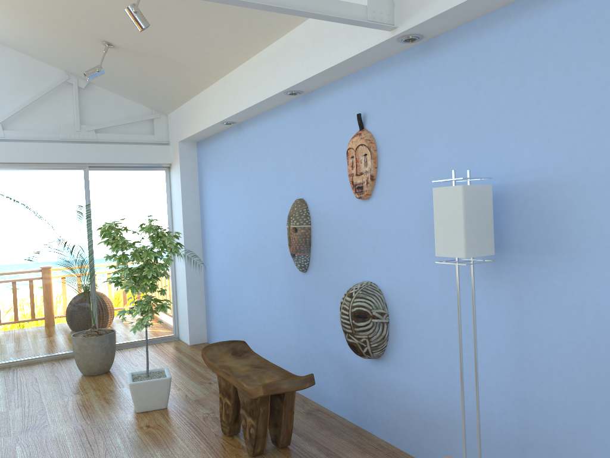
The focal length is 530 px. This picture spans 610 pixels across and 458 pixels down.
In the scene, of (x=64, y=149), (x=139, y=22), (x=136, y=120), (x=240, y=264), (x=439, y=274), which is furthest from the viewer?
(x=136, y=120)

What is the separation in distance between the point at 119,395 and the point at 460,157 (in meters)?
3.24

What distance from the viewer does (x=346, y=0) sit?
287cm

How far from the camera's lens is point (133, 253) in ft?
12.3

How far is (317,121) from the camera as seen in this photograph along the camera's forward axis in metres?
3.58

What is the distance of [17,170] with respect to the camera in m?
5.25

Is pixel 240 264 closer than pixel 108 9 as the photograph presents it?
No

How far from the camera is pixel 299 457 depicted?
117 inches

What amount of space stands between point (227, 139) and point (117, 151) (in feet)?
4.67

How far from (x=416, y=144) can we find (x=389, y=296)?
872 millimetres

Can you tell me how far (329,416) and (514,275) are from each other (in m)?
1.81

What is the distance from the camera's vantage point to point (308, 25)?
323 cm

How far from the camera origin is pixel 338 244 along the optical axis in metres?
3.45

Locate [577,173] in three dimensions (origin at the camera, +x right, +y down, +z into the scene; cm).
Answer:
(103, -21, 199)

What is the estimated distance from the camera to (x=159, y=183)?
599 centimetres

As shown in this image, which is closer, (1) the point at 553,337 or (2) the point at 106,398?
(1) the point at 553,337

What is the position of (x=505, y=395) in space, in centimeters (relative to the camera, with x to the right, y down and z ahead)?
(89, 74, 234)

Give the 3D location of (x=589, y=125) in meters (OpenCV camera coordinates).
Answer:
(1.05, -0.38, 1.94)

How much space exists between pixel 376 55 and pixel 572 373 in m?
1.82

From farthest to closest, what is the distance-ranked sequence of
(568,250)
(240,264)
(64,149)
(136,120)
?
(136,120) → (64,149) → (240,264) → (568,250)

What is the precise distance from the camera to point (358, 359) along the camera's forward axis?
3315mm

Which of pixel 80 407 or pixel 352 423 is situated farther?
pixel 80 407

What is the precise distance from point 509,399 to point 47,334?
15.3 ft
